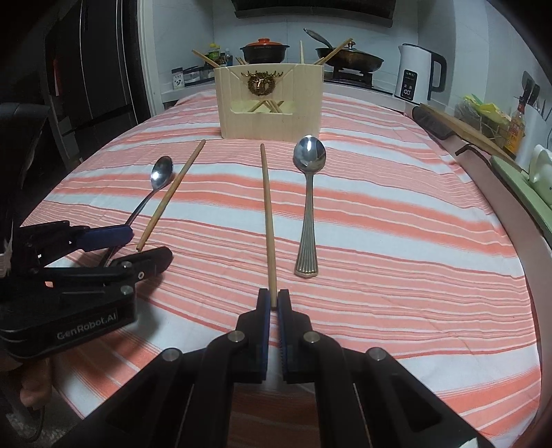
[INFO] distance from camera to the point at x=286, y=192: 8.2in
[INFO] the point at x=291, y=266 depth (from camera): 5.8in
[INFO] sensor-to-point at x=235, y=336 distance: 2.9in
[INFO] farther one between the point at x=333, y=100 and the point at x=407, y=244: the point at x=333, y=100
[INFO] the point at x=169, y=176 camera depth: 8.9in
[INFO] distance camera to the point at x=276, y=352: 4.2in
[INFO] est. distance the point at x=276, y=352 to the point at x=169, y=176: 8.8in
